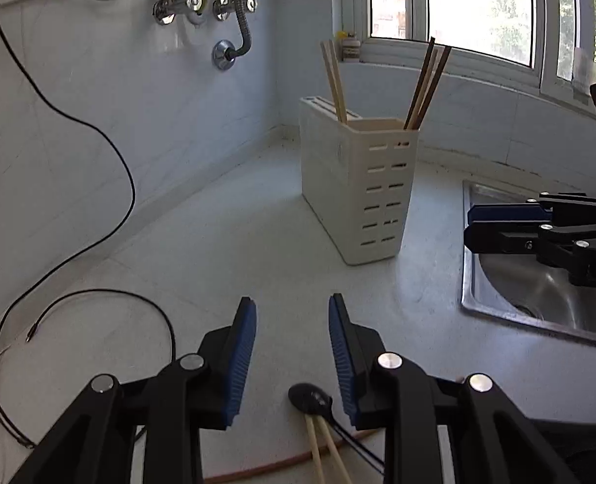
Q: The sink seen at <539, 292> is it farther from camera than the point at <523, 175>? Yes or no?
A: no
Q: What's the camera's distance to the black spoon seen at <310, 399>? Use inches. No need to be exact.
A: I'd say 9 inches.
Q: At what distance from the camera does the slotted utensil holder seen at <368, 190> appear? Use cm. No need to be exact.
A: Looks like 31 centimeters.
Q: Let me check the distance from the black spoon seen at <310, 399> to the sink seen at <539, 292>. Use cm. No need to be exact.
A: 38 centimeters
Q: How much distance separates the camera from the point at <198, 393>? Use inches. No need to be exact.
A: 3 inches.
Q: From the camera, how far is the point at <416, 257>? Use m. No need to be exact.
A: Approximately 0.38 meters.
